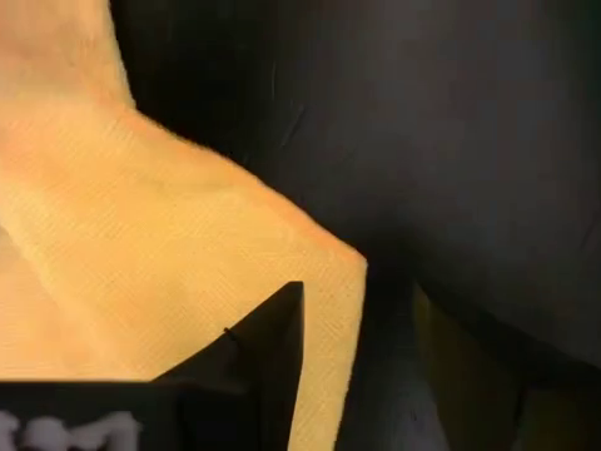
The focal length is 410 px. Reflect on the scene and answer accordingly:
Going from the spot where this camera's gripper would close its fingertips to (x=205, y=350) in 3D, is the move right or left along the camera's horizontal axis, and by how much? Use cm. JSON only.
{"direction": "left", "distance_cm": 3.1}

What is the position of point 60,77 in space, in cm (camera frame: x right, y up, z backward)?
(-9.2, 5.7, -15.8)

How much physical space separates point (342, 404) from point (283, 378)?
73 mm

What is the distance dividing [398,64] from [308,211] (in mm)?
62

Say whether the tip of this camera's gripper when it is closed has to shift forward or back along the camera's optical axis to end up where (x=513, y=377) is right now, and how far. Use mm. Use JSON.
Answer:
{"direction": "back", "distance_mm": 50}

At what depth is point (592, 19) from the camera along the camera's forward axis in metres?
0.13

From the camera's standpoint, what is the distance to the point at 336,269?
0.14 m

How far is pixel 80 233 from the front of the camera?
0.15 metres

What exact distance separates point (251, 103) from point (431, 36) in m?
0.07

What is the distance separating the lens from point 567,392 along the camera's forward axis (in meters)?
0.05

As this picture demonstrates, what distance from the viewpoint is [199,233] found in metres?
0.15

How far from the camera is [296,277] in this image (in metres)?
0.14

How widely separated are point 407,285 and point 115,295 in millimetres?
106

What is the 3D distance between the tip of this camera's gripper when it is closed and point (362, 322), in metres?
0.04

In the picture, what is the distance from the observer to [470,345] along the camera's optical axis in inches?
2.80

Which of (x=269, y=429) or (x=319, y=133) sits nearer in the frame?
(x=269, y=429)

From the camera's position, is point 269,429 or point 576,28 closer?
point 269,429

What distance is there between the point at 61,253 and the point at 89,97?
0.06 metres

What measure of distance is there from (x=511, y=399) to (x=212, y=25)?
15.8 centimetres

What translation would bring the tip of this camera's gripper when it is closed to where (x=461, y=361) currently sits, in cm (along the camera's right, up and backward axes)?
(1.5, -0.7, 3.3)

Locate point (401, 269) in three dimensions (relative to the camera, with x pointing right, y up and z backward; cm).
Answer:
(3.6, -1.6, -14.1)

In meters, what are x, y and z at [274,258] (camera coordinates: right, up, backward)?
(-0.009, -0.012, -0.143)

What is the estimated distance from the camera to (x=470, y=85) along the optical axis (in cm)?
14.0

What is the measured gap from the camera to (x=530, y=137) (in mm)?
136
